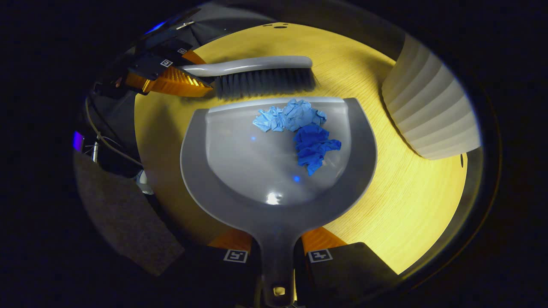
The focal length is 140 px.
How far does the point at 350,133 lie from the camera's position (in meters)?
0.15

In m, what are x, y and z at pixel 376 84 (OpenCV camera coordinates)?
(0.196, -0.159, 0.170)

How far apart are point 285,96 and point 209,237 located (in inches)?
10.40

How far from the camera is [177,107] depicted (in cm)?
18.6

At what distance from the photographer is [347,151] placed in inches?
5.96

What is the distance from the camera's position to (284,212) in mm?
135

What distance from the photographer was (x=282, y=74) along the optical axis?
154 millimetres

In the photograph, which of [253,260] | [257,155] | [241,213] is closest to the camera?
[253,260]

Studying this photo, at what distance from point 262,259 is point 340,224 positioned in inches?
5.20

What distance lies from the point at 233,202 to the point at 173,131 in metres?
0.17

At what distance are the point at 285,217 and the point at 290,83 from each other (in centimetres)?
19.0

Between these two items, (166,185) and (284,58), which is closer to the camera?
(284,58)

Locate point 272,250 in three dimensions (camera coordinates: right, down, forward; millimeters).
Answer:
(-1, 77, 78)

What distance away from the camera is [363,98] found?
16.6cm

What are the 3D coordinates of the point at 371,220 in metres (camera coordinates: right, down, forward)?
(0.144, 0.108, 0.145)

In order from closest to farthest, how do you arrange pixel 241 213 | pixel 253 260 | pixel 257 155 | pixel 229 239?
pixel 253 260, pixel 229 239, pixel 241 213, pixel 257 155

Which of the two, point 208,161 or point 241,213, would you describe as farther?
point 208,161

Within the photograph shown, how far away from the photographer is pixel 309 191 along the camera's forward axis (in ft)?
0.49

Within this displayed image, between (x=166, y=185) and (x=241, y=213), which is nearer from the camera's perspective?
(x=241, y=213)

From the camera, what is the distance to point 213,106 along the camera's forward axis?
18.2 centimetres

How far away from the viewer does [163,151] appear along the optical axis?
17.7 cm

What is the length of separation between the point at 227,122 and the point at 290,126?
3.24 inches

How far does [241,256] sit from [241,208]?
0.07m
